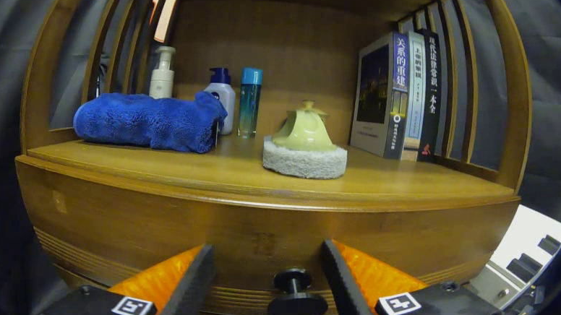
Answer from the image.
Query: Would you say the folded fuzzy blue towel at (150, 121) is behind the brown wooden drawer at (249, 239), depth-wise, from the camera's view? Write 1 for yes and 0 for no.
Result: 1
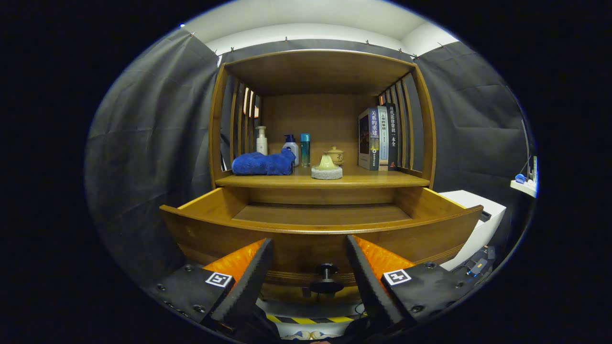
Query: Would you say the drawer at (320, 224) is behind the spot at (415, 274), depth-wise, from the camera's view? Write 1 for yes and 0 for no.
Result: 1
